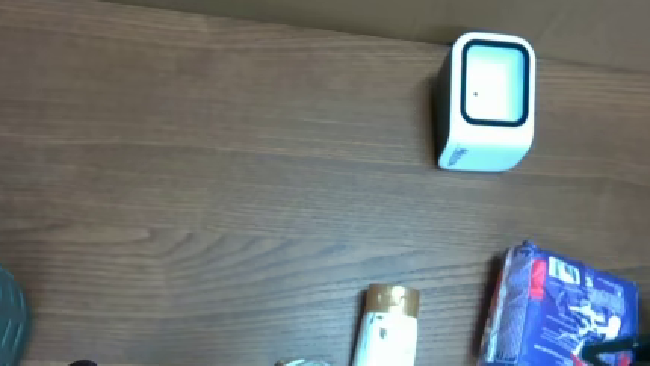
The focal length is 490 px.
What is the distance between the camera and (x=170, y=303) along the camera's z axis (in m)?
0.451

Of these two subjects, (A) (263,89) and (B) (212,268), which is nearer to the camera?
(B) (212,268)

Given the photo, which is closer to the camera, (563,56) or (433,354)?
(433,354)

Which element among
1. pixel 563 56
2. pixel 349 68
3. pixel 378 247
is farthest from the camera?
pixel 563 56

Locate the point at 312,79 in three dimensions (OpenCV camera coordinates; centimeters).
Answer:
(-1.3, -11.5, 55.9)

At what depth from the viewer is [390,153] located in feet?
1.752

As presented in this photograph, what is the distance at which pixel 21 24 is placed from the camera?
545 millimetres

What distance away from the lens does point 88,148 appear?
0.500 m

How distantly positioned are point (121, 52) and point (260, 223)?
9.51 inches

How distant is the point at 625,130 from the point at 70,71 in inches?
24.97

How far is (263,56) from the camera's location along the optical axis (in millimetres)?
563

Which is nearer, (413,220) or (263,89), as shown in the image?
(413,220)

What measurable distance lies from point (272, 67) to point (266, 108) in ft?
0.172

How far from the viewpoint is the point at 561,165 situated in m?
0.553

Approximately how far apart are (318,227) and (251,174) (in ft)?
0.285

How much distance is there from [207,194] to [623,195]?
18.30 inches

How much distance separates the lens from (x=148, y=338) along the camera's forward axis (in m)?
0.438

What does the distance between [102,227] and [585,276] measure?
456 millimetres

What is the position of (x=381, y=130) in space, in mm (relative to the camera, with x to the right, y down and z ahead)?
(63, -57, 543)

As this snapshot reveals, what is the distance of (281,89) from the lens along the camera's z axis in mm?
550

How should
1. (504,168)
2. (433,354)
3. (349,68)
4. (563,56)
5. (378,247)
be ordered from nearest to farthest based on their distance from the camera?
1. (433,354)
2. (378,247)
3. (504,168)
4. (349,68)
5. (563,56)

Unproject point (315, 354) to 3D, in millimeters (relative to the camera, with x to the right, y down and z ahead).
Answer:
(-9, 159, 447)

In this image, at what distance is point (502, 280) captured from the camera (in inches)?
18.17
